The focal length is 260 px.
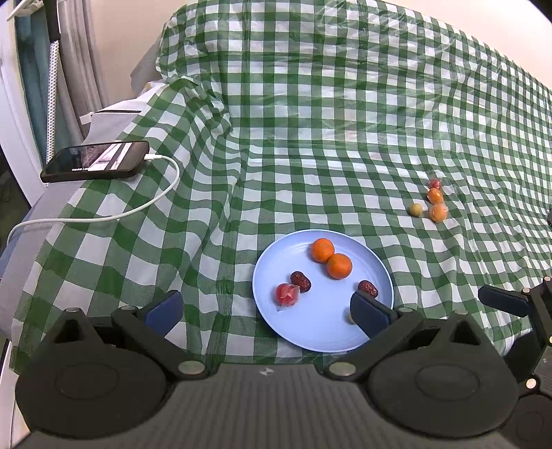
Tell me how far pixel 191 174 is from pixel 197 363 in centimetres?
40.2

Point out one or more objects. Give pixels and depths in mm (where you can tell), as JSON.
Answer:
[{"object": "black phone", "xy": [95, 160], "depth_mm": 273}, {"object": "light blue plate", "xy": [310, 332], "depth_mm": 310}, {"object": "white cable", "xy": [103, 219]}, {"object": "yellow fruit", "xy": [416, 210], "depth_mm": 466}, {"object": "wrapped red fruit", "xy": [286, 294], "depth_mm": 318}]

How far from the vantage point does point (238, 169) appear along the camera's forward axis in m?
0.505

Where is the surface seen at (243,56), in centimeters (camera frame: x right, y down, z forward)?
(-6.1, -42.7, 52.1)

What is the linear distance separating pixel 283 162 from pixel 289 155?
0.040 metres

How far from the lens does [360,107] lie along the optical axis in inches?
23.43

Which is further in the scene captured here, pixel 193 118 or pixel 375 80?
pixel 375 80

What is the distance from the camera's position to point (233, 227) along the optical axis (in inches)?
16.69

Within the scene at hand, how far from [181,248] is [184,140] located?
221 mm

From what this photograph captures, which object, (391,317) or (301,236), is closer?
(391,317)

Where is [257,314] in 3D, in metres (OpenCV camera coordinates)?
(-0.014, 0.109, 0.324)

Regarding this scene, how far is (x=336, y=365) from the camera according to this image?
6.0 cm

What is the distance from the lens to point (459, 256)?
0.387m

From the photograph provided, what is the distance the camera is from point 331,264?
36.1 centimetres

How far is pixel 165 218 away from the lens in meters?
0.317

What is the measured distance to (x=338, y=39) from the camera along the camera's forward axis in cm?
49.7

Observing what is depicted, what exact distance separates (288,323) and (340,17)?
2.276 feet

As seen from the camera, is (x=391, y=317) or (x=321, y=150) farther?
(x=321, y=150)
